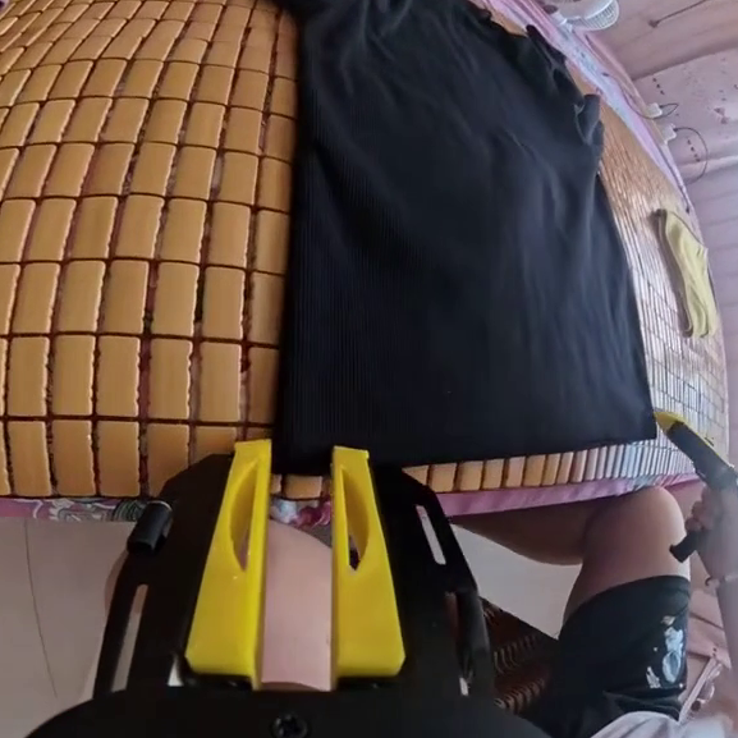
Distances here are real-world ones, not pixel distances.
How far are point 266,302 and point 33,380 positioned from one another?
6.26 inches

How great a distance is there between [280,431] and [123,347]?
0.113 meters

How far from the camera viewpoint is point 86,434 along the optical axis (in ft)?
0.553

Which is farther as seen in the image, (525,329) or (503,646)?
(503,646)

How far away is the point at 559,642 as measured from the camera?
0.468 meters

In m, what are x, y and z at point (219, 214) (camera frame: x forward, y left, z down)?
(0.230, 0.099, -0.112)

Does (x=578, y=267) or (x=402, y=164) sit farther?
(x=578, y=267)

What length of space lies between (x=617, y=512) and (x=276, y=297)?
0.717m

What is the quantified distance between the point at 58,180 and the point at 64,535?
80.7 centimetres

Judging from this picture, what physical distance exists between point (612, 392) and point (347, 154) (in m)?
0.439

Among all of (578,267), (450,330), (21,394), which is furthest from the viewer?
(578,267)

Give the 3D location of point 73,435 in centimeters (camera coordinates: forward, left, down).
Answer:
(16.5, 17.5, 3.2)

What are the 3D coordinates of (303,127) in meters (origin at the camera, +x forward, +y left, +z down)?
(0.271, 0.045, -0.206)

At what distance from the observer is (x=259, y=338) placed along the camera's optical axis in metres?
0.228

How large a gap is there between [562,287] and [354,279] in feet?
0.941

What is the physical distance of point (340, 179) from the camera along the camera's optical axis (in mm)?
274

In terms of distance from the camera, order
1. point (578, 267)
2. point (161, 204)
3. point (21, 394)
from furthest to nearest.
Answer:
point (578, 267) > point (161, 204) > point (21, 394)

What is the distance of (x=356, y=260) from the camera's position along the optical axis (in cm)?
26.7

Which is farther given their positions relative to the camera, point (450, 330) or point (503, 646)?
point (503, 646)

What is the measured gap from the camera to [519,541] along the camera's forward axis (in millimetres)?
752

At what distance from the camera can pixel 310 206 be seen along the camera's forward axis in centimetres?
25.3

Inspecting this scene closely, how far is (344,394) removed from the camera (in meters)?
0.244

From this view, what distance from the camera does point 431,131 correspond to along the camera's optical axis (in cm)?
34.4
